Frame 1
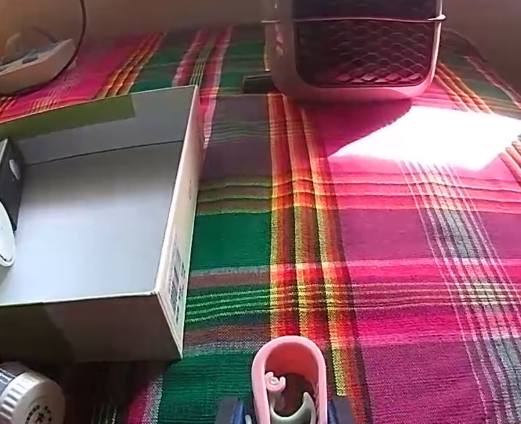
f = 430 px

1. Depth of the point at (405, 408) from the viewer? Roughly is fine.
Approx. 0.12 m.
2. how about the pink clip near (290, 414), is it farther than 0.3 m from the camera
No.
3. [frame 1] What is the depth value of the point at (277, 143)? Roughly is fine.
Approx. 0.24 m.
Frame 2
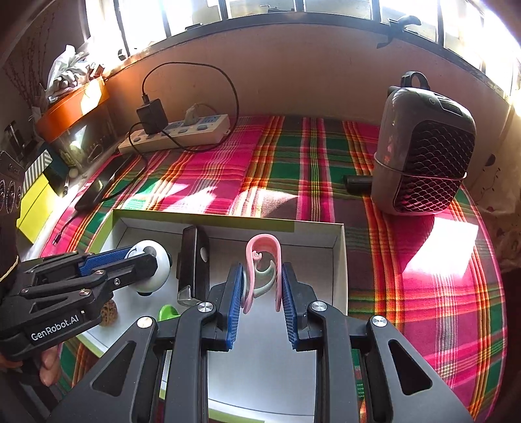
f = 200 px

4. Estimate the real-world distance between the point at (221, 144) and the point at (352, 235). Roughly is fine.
Approx. 0.24 m.
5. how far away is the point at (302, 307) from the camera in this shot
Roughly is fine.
Approx. 0.08 m.
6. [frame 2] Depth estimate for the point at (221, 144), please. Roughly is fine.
Approx. 0.30 m.
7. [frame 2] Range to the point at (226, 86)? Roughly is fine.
Approx. 0.34 m.
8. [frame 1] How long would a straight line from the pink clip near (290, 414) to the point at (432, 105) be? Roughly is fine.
Approx. 0.25 m.
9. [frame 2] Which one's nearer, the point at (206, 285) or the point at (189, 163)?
The point at (206, 285).
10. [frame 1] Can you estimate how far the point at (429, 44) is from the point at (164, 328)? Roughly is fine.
Approx. 0.24 m.
